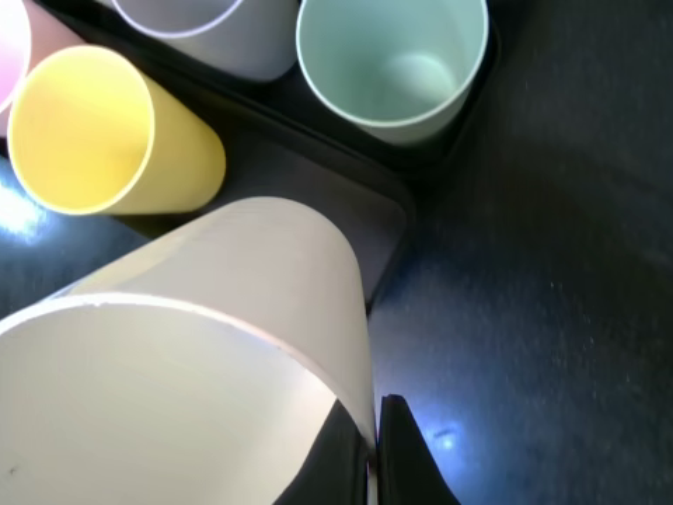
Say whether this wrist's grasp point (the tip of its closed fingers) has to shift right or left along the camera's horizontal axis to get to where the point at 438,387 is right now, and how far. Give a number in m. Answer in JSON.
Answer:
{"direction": "right", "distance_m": 0.050}

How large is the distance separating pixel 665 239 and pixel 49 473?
268 millimetres

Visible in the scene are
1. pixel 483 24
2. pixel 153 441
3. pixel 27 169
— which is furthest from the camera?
pixel 27 169

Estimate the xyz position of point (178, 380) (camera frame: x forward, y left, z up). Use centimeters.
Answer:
(13.0, 4.3, -3.6)

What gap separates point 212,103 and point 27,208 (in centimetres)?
15.1

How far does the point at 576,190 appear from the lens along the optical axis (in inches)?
9.29

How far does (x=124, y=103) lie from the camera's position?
242 millimetres

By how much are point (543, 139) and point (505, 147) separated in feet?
0.066

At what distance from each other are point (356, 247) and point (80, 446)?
17.5 cm

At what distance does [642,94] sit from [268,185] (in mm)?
210

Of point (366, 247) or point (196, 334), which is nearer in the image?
point (196, 334)

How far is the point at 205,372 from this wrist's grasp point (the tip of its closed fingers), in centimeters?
5.9

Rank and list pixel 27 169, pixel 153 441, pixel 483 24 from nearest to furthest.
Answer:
pixel 153 441 → pixel 483 24 → pixel 27 169

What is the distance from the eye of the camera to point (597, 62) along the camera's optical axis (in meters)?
0.233

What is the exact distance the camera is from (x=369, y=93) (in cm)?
25.0

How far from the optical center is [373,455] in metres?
0.078

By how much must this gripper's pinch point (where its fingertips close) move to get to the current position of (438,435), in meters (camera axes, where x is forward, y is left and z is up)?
(0.157, -0.050, -0.068)

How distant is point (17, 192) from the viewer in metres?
0.323

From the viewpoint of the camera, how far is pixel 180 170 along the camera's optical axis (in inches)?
8.99

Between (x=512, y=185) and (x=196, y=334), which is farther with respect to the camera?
(x=512, y=185)

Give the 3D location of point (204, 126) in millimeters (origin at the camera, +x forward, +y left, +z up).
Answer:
(258, 72, 69)

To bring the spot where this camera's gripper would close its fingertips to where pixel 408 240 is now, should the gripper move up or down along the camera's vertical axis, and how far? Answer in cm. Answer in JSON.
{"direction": "up", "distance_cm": 4.2}

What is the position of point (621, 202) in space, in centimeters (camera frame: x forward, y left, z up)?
(23.1, -15.0, 2.6)

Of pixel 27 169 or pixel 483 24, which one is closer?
pixel 483 24

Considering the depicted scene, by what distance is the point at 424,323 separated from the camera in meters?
0.256

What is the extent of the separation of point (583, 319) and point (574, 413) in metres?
0.051

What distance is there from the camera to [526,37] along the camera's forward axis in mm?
242
